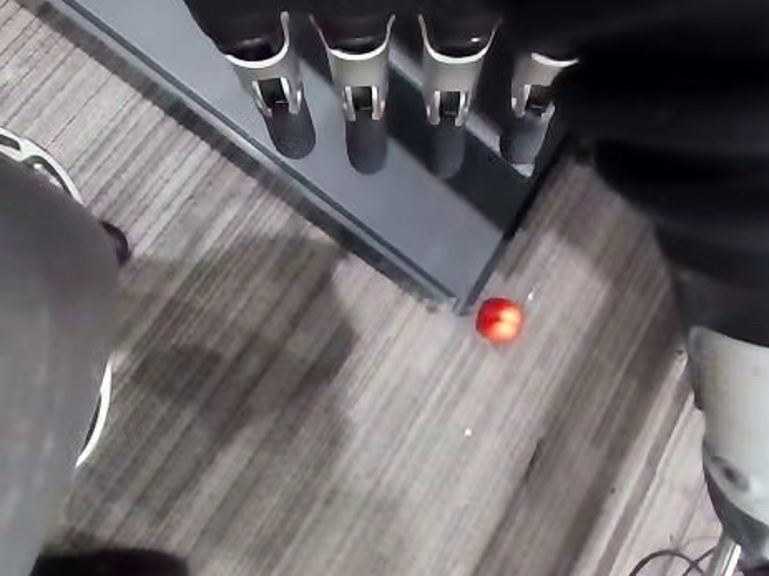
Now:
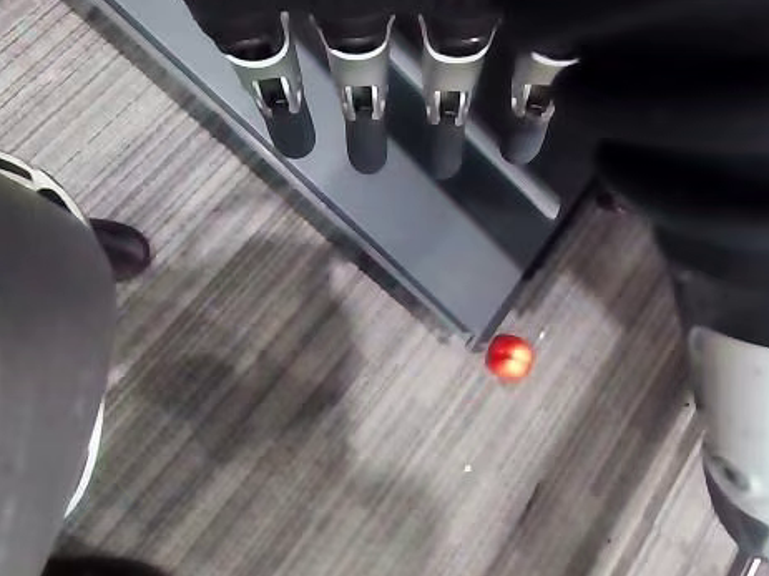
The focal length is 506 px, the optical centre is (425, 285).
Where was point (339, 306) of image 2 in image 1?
[326, 284]
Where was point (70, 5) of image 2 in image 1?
[19, 2]
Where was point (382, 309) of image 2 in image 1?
[369, 284]
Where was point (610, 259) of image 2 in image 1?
[592, 215]
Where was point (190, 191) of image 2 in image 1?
[162, 180]
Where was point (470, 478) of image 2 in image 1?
[472, 441]
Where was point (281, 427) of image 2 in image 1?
[279, 407]
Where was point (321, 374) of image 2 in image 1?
[314, 352]
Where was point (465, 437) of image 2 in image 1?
[463, 402]
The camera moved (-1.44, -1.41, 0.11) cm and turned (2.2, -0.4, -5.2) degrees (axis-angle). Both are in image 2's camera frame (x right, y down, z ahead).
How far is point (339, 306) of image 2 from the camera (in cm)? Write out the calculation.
In image 1: (326, 284)
Lens distortion: small
With the camera's turn undone = (326, 284) rotated by (-2.2, 0.4, 5.2) degrees = (329, 295)
Shift in y = 295 - 306 = -11 px
Pixels from centre = 295 - 285 = 10 px
Depth = (focal length * move down - pixels from centre * move ahead) / shift = (506 * (-1.41) - 10 * 0.11) / (-11) = (-713.46 - 1.1) / (-11) = -714.56 / (-11) = 65.0 cm
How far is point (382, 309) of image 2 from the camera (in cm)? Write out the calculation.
In image 1: (369, 284)
Lens distortion: small
With the camera's turn undone = (369, 284) rotated by (-2.2, 0.4, 5.2) degrees = (372, 298)
Shift in y = 298 - 309 = -11 px
Pixels from centre = 298 - 285 = 13 px
Depth = (focal length * move down - pixels from centre * move ahead) / shift = (506 * (-1.41) - 13 * 0.11) / (-11) = (-713.46 - 1.43) / (-11) = -714.89 / (-11) = 65.0 cm
